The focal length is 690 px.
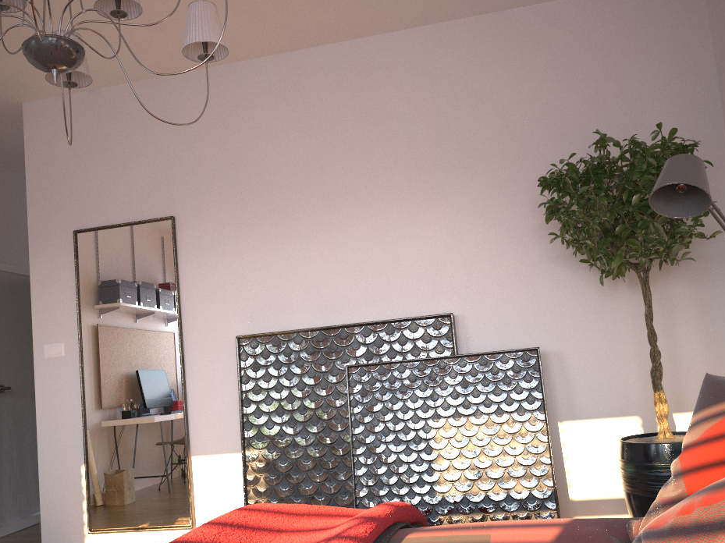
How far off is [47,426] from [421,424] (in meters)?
2.36

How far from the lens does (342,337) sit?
383cm

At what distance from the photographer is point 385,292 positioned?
390 centimetres

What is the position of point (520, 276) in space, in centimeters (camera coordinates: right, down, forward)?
(86, 3, 375)

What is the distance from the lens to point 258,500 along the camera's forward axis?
3772mm

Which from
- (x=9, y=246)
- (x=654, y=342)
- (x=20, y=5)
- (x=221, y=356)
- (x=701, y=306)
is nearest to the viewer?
(x=20, y=5)

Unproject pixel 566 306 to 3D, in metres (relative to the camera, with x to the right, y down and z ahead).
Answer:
(1.09, 0.19, 3.68)

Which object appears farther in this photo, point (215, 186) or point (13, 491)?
point (13, 491)

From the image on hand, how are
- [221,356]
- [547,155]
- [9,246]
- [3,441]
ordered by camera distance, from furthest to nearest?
[9,246] → [3,441] → [221,356] → [547,155]

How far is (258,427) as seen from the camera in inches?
151

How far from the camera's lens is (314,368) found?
3.84 m

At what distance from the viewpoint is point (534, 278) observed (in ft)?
12.3

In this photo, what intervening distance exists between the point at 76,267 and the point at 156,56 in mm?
1373

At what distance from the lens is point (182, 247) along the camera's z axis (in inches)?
165

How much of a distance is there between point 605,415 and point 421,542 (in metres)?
2.24

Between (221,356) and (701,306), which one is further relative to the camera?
(221,356)

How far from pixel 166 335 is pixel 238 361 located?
0.53 metres

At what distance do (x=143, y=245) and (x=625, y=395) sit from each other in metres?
2.90

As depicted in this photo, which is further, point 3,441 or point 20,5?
point 3,441

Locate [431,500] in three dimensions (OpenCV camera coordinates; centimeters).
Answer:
(35, 116, 346)

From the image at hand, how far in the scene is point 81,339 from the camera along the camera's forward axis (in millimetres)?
4249

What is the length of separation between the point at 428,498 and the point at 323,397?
2.58ft

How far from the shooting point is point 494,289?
12.4 ft
